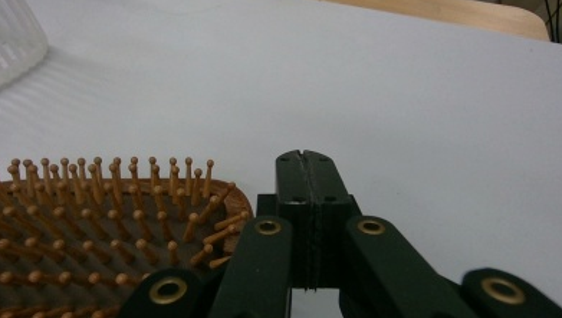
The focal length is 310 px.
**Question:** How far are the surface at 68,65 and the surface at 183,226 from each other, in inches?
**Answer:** ~6.9in.

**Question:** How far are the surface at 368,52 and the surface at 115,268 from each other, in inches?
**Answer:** ~7.9in.

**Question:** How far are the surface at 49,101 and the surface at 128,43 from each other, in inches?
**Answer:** ~2.7in.

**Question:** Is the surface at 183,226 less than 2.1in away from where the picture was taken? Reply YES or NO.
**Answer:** NO.

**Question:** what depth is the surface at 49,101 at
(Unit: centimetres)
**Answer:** ~18.6cm.

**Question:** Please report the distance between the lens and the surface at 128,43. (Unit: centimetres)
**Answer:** ~22.3cm.

